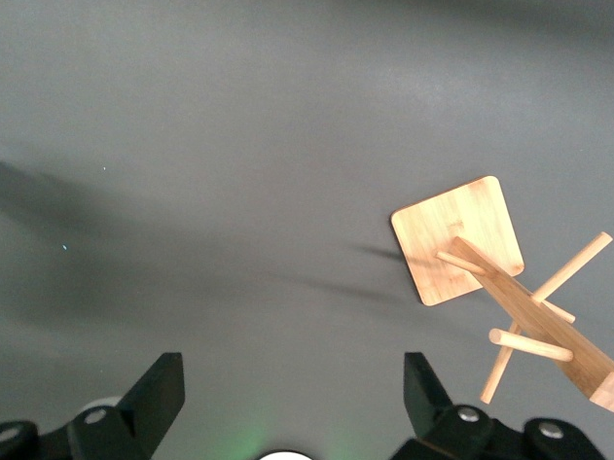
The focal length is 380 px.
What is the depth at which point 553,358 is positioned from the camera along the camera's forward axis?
0.259 metres

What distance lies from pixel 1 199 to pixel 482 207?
73.5cm

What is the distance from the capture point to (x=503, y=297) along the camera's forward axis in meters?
0.370

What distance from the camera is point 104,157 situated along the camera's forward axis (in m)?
0.568

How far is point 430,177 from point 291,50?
264mm

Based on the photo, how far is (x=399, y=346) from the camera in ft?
1.985

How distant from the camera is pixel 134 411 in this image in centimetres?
11.4

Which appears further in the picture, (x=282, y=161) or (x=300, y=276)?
(x=300, y=276)

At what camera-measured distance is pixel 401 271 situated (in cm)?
57.7

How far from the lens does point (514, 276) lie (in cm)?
56.5

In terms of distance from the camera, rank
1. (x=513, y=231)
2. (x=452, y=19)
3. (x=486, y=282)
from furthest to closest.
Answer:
1. (x=513, y=231)
2. (x=452, y=19)
3. (x=486, y=282)

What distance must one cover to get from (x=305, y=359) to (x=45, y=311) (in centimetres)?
44.6

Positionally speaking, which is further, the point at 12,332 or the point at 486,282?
the point at 12,332

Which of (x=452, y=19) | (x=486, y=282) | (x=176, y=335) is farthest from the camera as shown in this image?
(x=176, y=335)

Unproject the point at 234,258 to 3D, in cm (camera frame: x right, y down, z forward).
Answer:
(-11.2, 4.4, 59.0)

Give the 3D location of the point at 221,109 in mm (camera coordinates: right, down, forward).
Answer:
(-123, -173, 541)

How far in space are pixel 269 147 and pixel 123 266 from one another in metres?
0.306

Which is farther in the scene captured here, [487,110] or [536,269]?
[536,269]

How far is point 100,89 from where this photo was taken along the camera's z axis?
1.792 ft

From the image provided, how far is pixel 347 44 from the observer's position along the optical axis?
1.673 feet

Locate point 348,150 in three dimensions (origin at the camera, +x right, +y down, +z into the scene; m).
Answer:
(0.060, -0.114, 0.541)

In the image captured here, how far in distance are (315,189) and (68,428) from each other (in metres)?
0.475

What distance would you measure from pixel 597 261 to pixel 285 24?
569 mm
